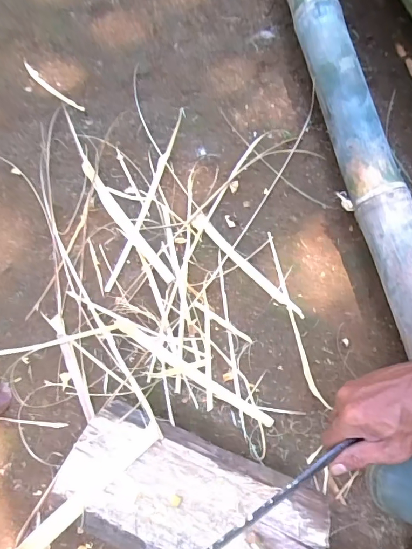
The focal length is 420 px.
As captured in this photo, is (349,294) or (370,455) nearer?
(370,455)

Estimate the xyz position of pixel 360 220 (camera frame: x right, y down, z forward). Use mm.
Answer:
(221, -77, 601)

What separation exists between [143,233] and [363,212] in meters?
0.333

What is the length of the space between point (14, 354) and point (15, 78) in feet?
1.864

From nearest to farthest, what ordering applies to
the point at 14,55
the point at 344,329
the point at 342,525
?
the point at 342,525
the point at 344,329
the point at 14,55

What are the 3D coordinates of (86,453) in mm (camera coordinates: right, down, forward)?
(-125, 186, 437)

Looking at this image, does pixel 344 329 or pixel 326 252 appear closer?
pixel 344 329

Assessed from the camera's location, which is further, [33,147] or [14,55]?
[14,55]

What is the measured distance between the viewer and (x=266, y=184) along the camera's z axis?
2.356 feet

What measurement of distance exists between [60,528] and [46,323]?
286mm

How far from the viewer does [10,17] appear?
36.17 inches

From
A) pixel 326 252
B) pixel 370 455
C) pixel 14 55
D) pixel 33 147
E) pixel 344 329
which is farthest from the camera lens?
pixel 14 55

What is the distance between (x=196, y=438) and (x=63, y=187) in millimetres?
462

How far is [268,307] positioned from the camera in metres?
0.633

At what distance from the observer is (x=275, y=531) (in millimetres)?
405

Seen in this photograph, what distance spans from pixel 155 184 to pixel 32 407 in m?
0.393

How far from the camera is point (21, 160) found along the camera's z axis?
0.730m

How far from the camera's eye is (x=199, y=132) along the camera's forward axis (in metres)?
0.753

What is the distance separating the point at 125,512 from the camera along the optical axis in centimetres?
42.1

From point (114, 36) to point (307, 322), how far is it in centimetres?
71.7

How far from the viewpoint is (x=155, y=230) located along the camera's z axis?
674 mm

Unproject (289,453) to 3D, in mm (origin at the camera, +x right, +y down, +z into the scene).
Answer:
(109, 235, 553)

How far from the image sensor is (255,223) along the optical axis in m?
0.688
